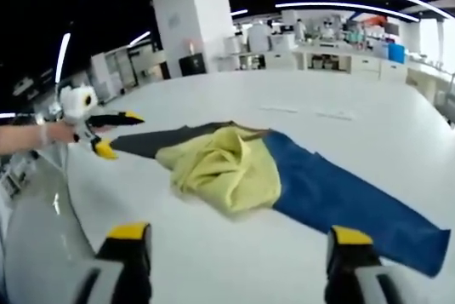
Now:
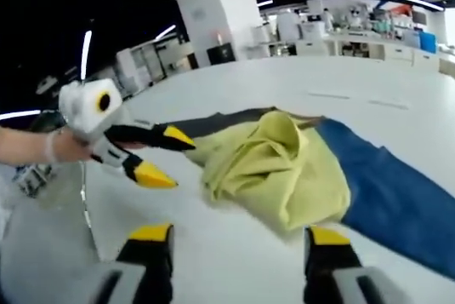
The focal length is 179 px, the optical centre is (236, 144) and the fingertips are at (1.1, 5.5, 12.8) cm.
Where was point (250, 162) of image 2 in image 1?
[205, 165]
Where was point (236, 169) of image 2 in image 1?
[195, 171]
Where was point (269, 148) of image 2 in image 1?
[219, 155]
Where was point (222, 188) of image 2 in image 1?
[186, 185]
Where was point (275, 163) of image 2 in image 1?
[224, 166]
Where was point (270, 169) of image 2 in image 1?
[220, 171]
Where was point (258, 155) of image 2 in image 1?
[211, 160]
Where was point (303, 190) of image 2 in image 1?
[244, 185]
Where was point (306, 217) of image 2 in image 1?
[244, 204]
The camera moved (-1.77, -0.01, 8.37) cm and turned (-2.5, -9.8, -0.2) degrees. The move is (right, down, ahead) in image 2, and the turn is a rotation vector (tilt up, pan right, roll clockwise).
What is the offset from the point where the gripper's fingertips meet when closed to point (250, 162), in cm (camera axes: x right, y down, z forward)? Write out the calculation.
Same point in image 1: (205, 165)
Lens distortion: small
Without the rotation = (205, 165) rotated by (2.5, 9.8, 0.2) degrees = (236, 157)
Shift in x = 236 - 250 = -14 px
Pixels from centre = 236 - 236 = 0 px
Depth = (focal length * move right - pixels from centre * move ahead) / shift = (179 * (-1.77) - 0 * 8.37) / (-14) = (-316.83 - 0) / (-14) = -316.83 / (-14) = 22.6 cm
Right of the camera = (x - centre x) * depth / focal length = (250 - 236) * 22.6 / 179 = 1.8 cm
Down from the camera = (y - centre y) * depth / focal length = (162 - 144) * 22.6 / 179 = 2.3 cm
Offset = (right, down, depth) - fingertips = (1.8, 2.3, 22.6) - (1.1, 5.5, 12.8) = (0.7, -3.2, 9.8) cm
Is that point where the fingertips would close? no
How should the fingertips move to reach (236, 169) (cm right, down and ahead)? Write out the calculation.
Same point in image 1: (195, 171)
Lens distortion: small
Without the rotation = (195, 171) rotated by (2.5, 9.8, 0.2) degrees = (226, 162)
Shift in x = 226 - 236 = -10 px
Pixels from centre = 226 - 236 = -10 px
Depth = (focal length * move right - pixels from centre * move ahead) / shift = (179 * (-1.77) - (-10) * 8.37) / (-10) = (-316.83 - (-83.7)) / (-10) = -233.13 / (-10) = 23.3 cm
Right of the camera = (x - centre x) * depth / focal length = (236 - 236) * 23.3 / 179 = 0.0 cm
Down from the camera = (y - centre y) * depth / focal length = (169 - 144) * 23.3 / 179 = 3.3 cm
Offset = (right, down, depth) - fingertips = (0.0, 3.3, 23.3) - (1.1, 5.5, 12.8) = (-1.1, -2.2, 10.5) cm
Is that point where the fingertips would close? no
